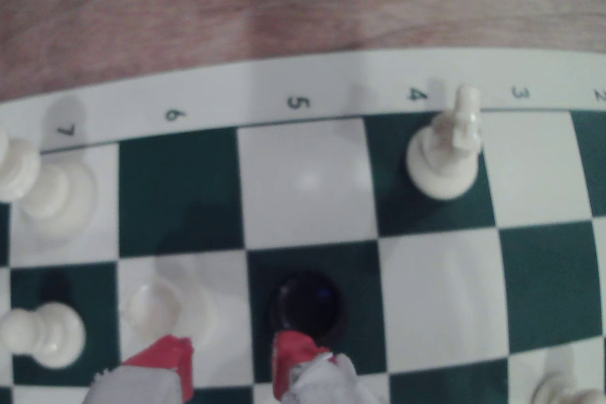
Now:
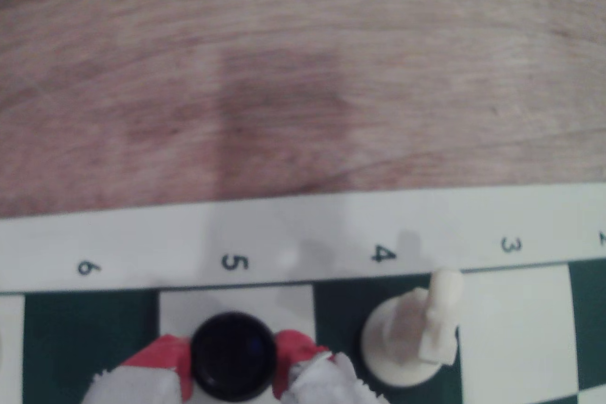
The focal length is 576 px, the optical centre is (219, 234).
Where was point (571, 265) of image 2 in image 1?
[572, 112]
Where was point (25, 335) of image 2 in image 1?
[120, 175]
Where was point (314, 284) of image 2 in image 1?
[364, 118]
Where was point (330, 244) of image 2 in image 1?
[374, 87]
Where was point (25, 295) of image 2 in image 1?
[119, 143]
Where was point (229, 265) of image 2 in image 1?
[294, 105]
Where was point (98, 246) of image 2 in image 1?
[181, 98]
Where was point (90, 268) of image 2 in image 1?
[177, 114]
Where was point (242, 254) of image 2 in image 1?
[303, 96]
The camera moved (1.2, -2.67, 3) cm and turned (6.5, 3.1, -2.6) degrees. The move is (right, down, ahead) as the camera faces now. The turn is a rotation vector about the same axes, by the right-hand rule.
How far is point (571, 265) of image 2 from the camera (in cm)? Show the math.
Match in image 1: (572, 112)
Lens distortion: too large to triangulate
Depth by eye ≈ 13.4 cm
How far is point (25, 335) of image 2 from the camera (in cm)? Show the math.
Match in image 1: (120, 175)
Lens distortion: too large to triangulate
Depth by eye ≈ 14.2 cm
